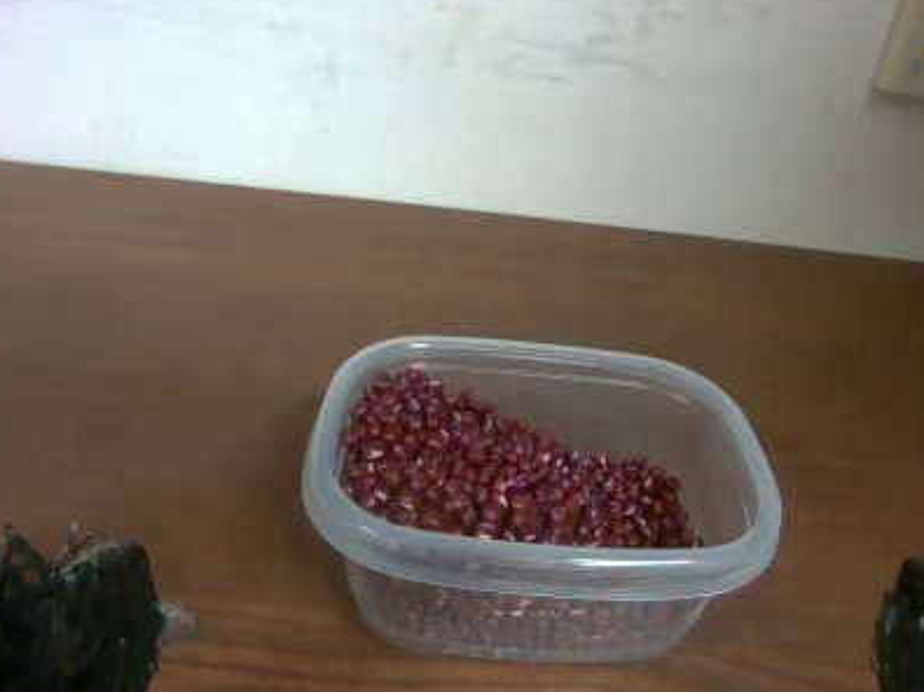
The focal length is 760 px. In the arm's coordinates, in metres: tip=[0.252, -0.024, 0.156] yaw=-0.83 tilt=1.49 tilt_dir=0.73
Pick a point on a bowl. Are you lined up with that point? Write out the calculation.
Bowl: pixel (459, 594)
Going straight down, the gripper lands: below the picture
Offset right in the picture ~ -0.007 m
Offset up in the picture ~ 0.102 m
Picture right, in the arm's axes = (cos(yaw), sin(yaw)) = (cos(-0.83), sin(-0.83)) = (0.675, -0.738)
Picture up, in the arm's axes = (-sin(yaw), cos(yaw)) = (0.738, 0.675)
Move = offset right * picture right + offset up * picture up = -0.007 * (0.675, -0.738) + 0.102 * (0.738, 0.675) = (0.071, 0.074) m
New position = tip + move = (0.252, -0.024) + (0.071, 0.074) = (0.323, 0.050) m
Distance to move = sqrt(0.071**2 + 0.074**2) = 0.103 m
Lined up (within 0.02 m)? 0.103 >= 0.02, so no
